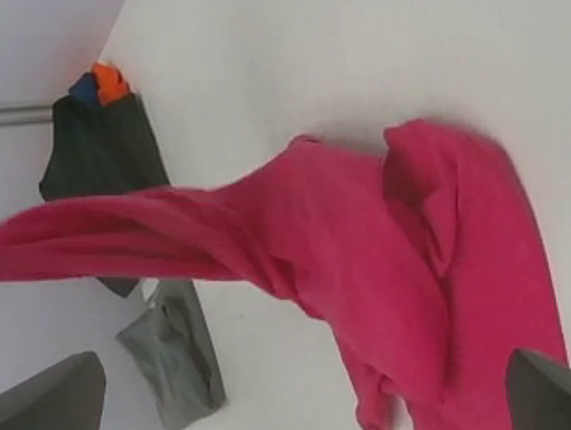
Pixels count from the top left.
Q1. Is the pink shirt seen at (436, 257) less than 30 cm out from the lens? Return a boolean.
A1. False

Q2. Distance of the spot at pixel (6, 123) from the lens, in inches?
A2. 44 in

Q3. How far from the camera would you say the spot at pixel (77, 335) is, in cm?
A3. 105 cm

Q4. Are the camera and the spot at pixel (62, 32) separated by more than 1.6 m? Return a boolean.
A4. False

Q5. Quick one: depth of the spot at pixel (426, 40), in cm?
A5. 50 cm

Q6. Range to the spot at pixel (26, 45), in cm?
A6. 97 cm

